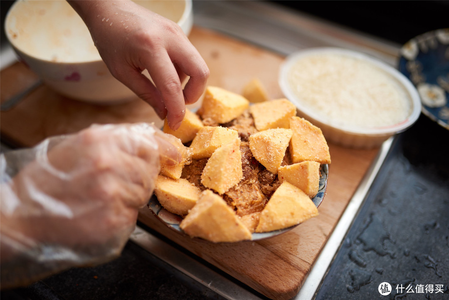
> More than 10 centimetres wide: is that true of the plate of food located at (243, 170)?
Yes
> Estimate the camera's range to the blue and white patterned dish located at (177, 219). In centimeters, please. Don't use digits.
Thirty-four centimetres
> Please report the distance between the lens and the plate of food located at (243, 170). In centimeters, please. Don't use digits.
Thirty-seven centimetres
